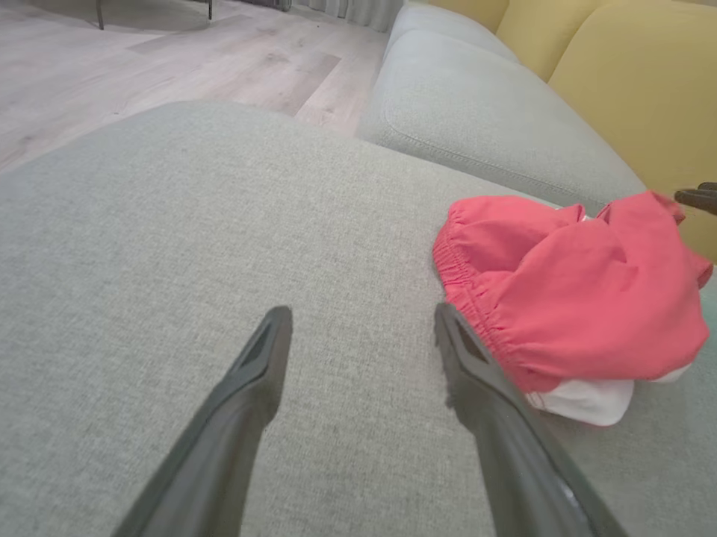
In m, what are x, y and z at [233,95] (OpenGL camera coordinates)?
(-0.454, 0.632, -1.348)

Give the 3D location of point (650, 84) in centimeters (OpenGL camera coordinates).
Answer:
(68.4, 43.2, -83.7)

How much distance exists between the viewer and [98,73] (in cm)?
121.3

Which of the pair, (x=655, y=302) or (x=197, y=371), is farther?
(x=655, y=302)

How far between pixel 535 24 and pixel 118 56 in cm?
177.7

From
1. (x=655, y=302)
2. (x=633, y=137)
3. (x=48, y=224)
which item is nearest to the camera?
(x=655, y=302)

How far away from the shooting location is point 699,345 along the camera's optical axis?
0.564 ft

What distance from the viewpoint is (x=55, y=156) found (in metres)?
0.269

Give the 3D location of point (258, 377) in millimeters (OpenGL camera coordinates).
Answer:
(-22, -24, -80)

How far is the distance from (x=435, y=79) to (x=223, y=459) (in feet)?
2.737

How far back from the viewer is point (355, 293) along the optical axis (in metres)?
0.215

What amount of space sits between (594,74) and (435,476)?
1.340 metres

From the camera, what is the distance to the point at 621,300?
7.28 inches

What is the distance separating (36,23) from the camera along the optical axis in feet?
4.610

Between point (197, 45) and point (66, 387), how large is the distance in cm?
196.7

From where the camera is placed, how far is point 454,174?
40.4cm

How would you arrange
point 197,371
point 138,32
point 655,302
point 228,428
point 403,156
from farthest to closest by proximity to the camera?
point 138,32 → point 403,156 → point 655,302 → point 197,371 → point 228,428

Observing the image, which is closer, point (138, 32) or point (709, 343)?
point (709, 343)

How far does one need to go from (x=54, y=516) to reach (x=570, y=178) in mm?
692

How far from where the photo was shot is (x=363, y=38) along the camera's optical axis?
2817 mm

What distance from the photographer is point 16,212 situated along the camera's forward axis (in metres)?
0.213

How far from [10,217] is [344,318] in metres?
0.206

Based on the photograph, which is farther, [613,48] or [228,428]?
[613,48]
